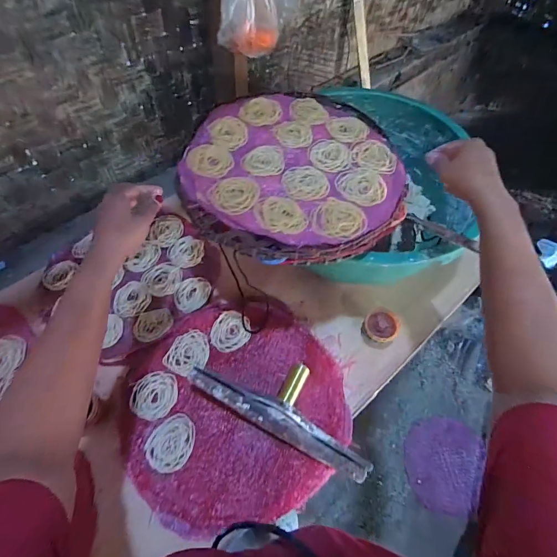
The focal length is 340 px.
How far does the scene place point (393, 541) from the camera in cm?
128.0

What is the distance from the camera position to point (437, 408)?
1.546 m

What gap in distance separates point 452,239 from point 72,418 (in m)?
0.573

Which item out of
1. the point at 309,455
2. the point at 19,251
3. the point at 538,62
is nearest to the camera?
the point at 309,455

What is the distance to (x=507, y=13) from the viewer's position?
1552 millimetres

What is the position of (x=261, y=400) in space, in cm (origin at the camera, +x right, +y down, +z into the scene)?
(-2.8, 19.4, 54.4)

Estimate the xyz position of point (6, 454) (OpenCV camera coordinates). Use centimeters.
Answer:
(-25.1, 16.2, 31.6)

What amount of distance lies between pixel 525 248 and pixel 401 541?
4.453ft

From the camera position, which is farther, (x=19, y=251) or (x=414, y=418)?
(x=414, y=418)

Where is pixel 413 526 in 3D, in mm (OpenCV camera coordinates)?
(515, 947, 1308)

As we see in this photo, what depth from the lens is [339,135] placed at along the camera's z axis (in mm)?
625

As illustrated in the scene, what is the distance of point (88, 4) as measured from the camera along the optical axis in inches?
25.40

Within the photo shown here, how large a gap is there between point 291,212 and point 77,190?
66.9 centimetres

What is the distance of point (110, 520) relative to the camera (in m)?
0.522

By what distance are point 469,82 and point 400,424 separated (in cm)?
173.2

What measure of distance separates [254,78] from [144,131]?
365 mm

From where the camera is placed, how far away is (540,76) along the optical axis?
160.2cm

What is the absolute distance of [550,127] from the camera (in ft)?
5.482

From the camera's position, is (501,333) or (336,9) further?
(336,9)

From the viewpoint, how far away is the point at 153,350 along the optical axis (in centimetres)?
64.4

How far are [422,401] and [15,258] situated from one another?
1.614 metres

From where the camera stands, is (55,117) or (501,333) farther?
(55,117)

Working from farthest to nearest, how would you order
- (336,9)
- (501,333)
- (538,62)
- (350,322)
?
1. (538,62)
2. (336,9)
3. (350,322)
4. (501,333)
